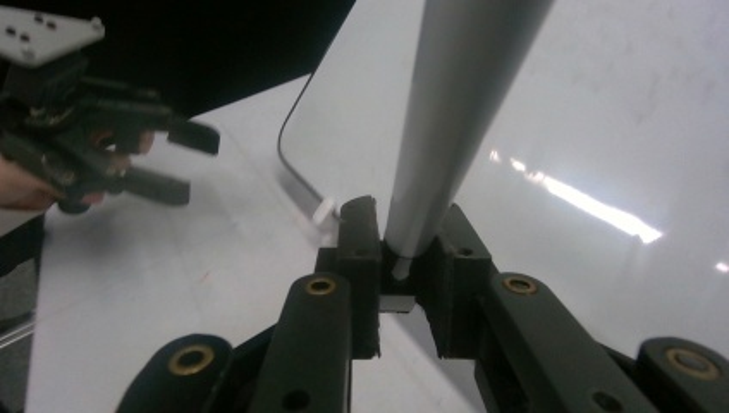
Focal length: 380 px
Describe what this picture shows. A dark gripper holds a grey marker-like cylinder above a glossy white panel on a white table, while a second dark gripper is visible on the left with part of a hand beside it.
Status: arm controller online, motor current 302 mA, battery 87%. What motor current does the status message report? 302 mA
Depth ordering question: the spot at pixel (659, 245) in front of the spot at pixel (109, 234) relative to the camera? Yep
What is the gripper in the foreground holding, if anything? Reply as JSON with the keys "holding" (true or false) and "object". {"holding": true, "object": "grey marker-like cylinder"}
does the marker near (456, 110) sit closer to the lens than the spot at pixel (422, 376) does Yep
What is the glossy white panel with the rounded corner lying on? The glossy white panel is lying on a white tabletop.
